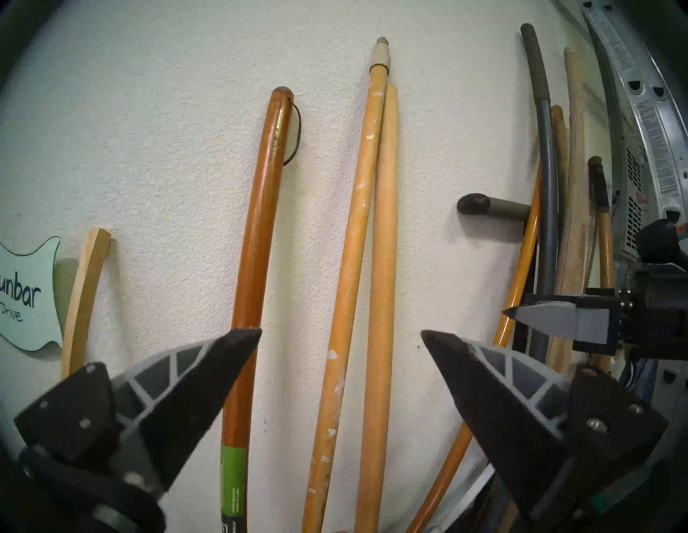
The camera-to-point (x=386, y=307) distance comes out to twelve inches.
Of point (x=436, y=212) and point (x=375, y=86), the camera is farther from point (x=436, y=212).
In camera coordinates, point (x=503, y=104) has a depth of nineteen inches.
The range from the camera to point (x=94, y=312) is eleven inches.
